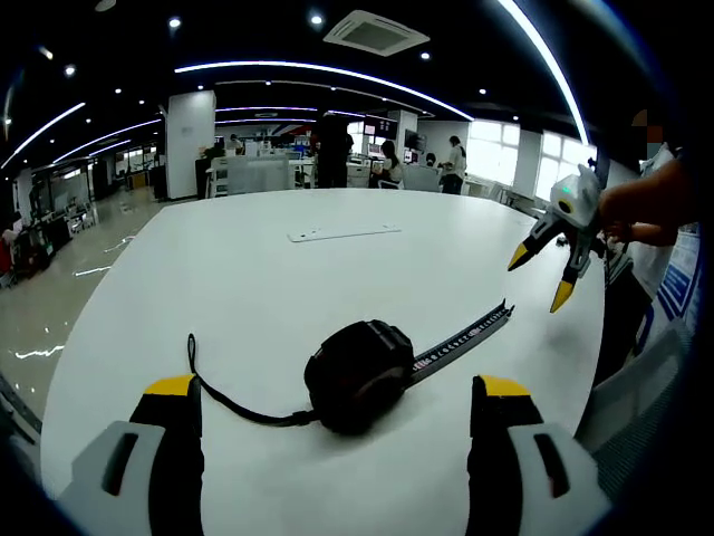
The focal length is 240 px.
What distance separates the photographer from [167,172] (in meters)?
3.66

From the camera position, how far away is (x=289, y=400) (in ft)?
0.61

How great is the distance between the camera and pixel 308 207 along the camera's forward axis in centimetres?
75.8

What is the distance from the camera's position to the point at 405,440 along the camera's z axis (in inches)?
6.20

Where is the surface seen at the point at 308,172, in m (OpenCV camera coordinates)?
(-0.579, -1.503, 3.281)

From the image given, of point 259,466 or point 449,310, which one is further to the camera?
point 449,310

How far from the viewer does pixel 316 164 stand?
9.252 feet

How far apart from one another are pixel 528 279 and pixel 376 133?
3780mm

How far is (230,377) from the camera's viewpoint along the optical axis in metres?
0.20

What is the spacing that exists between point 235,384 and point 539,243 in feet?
1.46

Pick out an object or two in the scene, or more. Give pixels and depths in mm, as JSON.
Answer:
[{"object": "round case", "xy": [360, 373], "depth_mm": 139}]

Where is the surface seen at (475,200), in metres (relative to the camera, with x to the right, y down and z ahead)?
(0.937, -0.527, 1.476)

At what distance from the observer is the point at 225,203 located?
2.556 feet

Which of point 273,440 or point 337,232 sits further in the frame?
point 337,232

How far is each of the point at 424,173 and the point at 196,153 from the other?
486.8 cm

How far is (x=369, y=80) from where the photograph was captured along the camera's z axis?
3.93 meters

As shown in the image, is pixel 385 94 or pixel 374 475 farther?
pixel 385 94

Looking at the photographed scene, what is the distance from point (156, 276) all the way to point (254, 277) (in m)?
0.20
